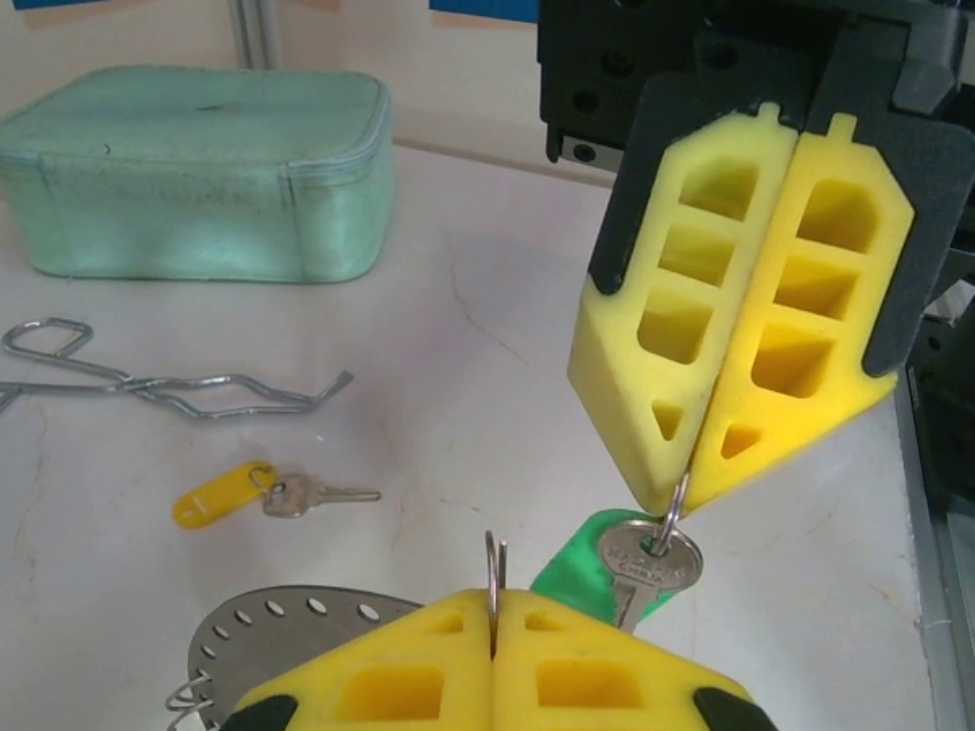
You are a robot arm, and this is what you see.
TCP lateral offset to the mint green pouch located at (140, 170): left by 22.5 centimeters
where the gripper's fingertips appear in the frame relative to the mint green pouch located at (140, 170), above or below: below
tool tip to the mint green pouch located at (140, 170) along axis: 35.3 centimeters
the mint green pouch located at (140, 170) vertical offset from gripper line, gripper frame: up by 2.2 centimeters
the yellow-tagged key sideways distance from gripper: left by 12.5 centimeters
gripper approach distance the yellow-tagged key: 17.4 centimeters
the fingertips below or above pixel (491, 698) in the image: above
